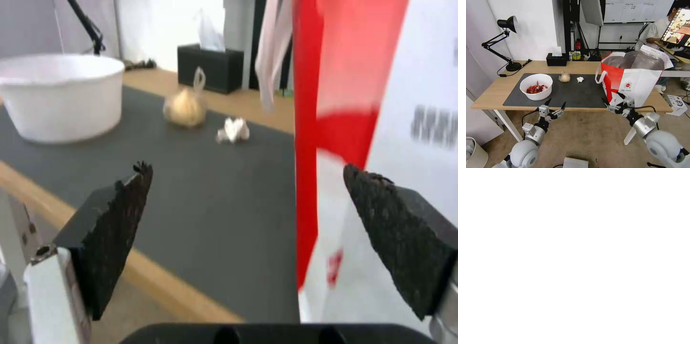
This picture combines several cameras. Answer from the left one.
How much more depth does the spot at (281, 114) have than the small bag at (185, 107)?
approx. 0.121 metres
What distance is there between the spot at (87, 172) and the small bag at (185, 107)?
approx. 0.218 metres
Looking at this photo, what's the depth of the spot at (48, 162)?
approx. 0.369 metres
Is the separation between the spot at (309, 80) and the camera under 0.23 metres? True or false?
true
